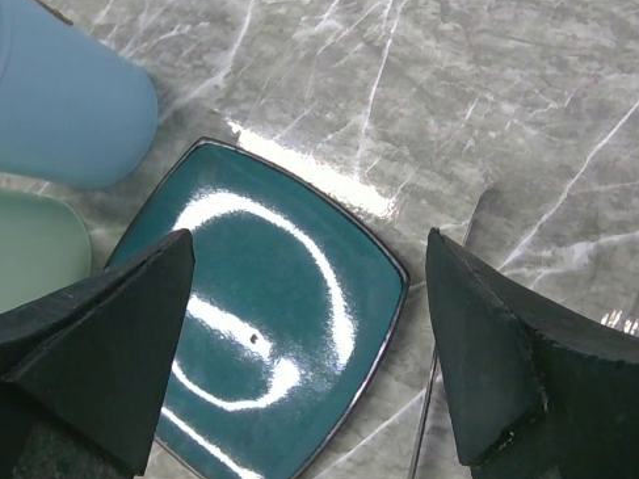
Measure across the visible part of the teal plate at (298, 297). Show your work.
Physical size ≈ 18.3 cm
Edge pixels: (157, 434), (326, 198)
Apparent size = √((326 − 157)² + (434 − 198)²) = 290 px
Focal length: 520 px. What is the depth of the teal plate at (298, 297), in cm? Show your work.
Distance from the camera = focal length × physical size ÷ apparent size = 520 × 18.3 ÷ 290 = 32.8 cm
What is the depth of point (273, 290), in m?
0.321
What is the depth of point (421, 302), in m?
0.317
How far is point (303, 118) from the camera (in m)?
0.356
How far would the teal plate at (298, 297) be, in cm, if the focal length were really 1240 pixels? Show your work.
Distance from the camera = focal length × physical size ÷ apparent size = 1240 × 18.3 ÷ 290 = 78.2 cm
